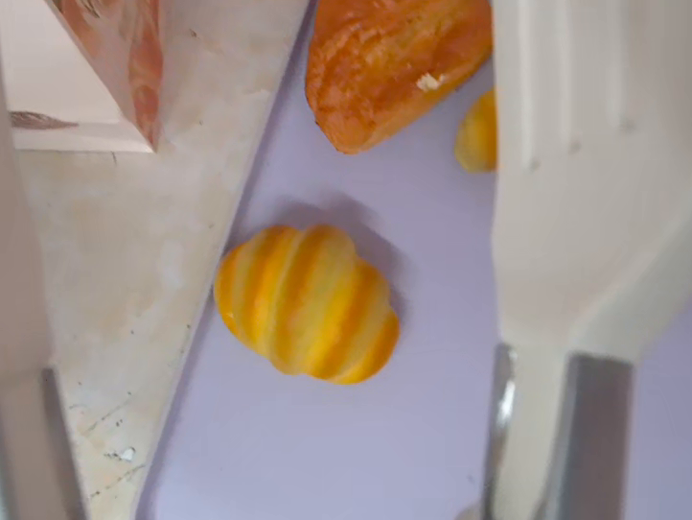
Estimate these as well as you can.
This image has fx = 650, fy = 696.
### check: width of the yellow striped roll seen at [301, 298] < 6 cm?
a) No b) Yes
a

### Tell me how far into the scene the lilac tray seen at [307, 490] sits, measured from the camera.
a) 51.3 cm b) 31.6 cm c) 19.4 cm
b

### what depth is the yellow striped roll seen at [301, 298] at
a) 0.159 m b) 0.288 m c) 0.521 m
b

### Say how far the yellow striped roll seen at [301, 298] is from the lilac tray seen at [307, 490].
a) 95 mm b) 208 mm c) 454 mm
a

